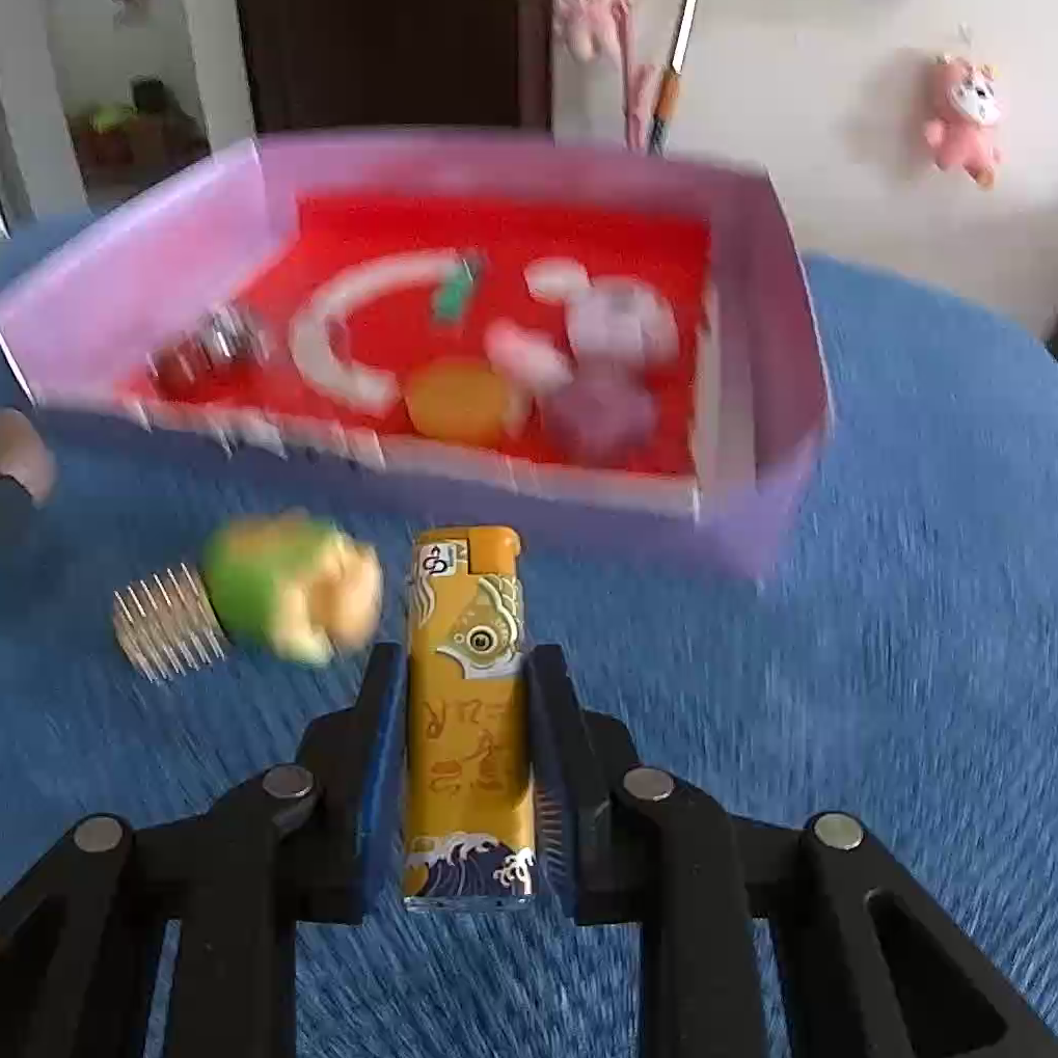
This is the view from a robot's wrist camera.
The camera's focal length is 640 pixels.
If a printer prints this photo starting from its bottom edge, which of the yellow lighter near (470, 852) or the toy near (292, 586) gets printed first?
the yellow lighter
If your gaze crosses the photo side to side and lands on the yellow lighter near (470, 852) earlier than the toy near (292, 586), which edge is it heading toward, right or left?
left
For a vector drawn from the yellow lighter near (470, 852) to the toy near (292, 586) in image coordinates, does its horizontal component point left or right?
left
A curtain is lowered over the photo from its top edge. Which of the yellow lighter near (470, 852) or the toy near (292, 586) gets covered first?
the toy
Scanning the photo from its left edge to its right, does the centre come after or before the cloth near (960, 660)?
before
